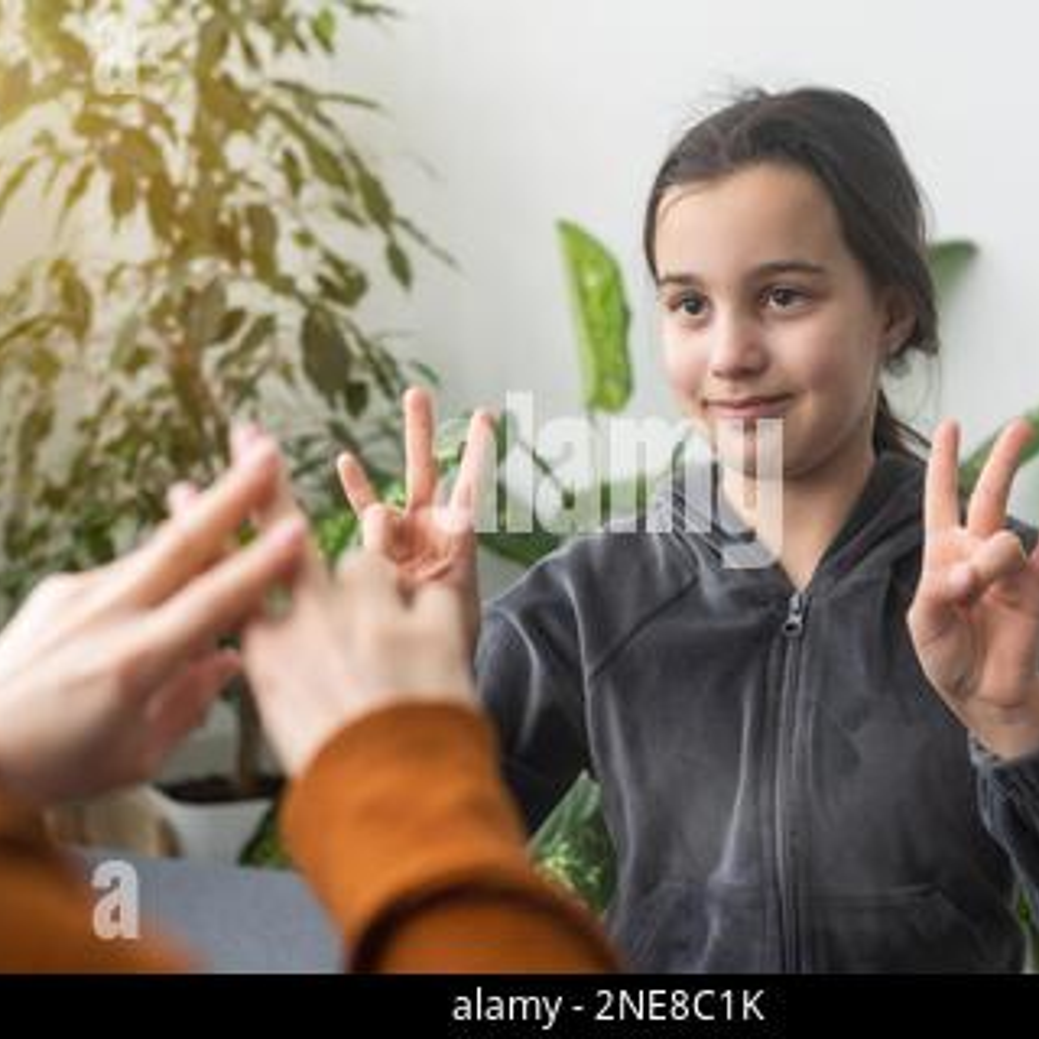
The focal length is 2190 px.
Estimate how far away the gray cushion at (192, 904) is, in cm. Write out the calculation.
Edges: (76, 852), (339, 971)
Real size ≈ 25.6 cm
Size in the image = sqrt((339 - 76)^2 + (971 - 852)^2) = 289 px
Depth = focal length * real size / size in the image = 2190 * 25.6 / 289 = 194.0 cm
